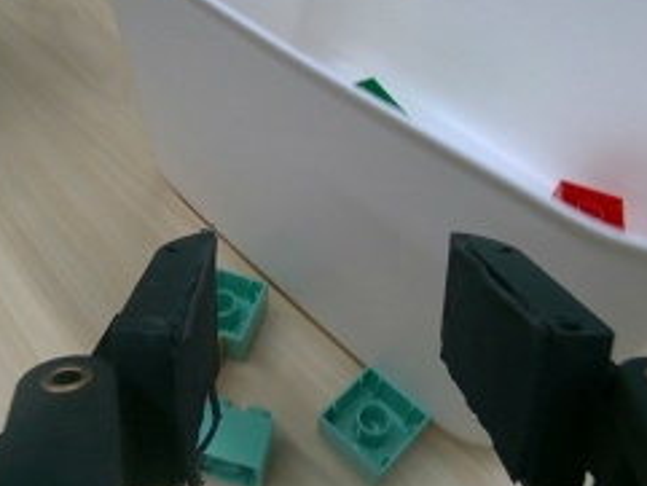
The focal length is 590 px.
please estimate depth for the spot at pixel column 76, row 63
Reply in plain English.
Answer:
The distance from the camera to the spot at pixel column 76, row 63 is 390 mm.
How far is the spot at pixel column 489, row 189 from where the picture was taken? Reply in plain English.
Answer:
Along the camera's viewing axis, the spot at pixel column 489, row 189 is 139 mm out.
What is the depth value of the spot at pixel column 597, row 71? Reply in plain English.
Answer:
The distance between the lens and the spot at pixel column 597, row 71 is 290 mm.
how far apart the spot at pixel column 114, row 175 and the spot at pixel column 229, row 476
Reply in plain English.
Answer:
The straight-line distance between the spot at pixel column 114, row 175 and the spot at pixel column 229, row 476 is 184 mm.
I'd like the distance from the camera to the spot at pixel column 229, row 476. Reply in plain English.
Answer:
Seen from the camera, the spot at pixel column 229, row 476 lies at a depth of 230 mm.
